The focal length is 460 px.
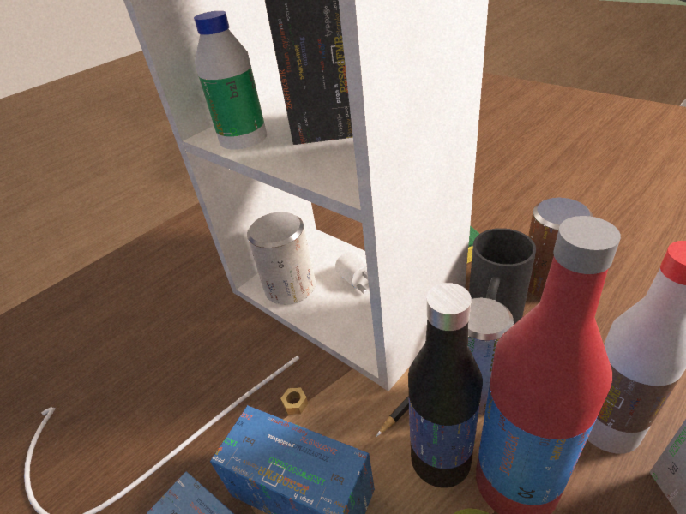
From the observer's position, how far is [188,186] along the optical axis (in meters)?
2.339

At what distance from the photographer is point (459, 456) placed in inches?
16.10

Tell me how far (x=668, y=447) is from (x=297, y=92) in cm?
46.4

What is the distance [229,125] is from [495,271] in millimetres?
327

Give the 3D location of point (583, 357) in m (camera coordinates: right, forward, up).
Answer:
(0.148, 0.285, -0.062)

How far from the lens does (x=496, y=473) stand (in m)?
0.387

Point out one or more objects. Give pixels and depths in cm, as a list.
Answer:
- bottle (228, 83): 44.8 cm
- nut (297, 406): 51.7 cm

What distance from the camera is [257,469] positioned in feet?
1.327

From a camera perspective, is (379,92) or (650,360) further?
(650,360)

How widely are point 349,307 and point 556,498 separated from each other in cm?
31.9

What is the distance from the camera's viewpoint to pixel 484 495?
1.409 feet

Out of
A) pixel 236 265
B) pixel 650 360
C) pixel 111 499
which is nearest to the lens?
pixel 650 360

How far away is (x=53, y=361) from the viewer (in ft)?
2.058

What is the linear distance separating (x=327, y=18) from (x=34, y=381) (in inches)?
22.59

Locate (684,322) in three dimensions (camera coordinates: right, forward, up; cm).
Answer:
(25.8, 35.0, -4.9)

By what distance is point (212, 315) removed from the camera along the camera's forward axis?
2.167ft

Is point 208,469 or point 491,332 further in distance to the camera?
point 208,469

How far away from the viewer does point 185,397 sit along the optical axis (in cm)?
56.0
